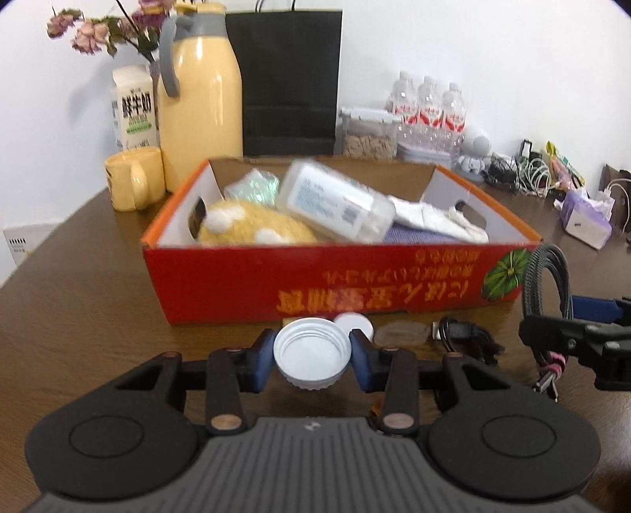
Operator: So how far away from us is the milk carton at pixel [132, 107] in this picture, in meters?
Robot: 0.401m.
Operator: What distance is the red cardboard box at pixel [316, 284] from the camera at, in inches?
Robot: 7.7in.
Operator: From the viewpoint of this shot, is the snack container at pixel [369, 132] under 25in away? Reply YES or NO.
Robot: YES.
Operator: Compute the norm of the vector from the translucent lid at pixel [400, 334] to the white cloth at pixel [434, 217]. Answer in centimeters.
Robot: 12.3cm.
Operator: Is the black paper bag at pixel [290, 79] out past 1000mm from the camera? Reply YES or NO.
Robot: NO.
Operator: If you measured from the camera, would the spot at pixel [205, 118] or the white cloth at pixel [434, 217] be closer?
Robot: The white cloth at pixel [434, 217].
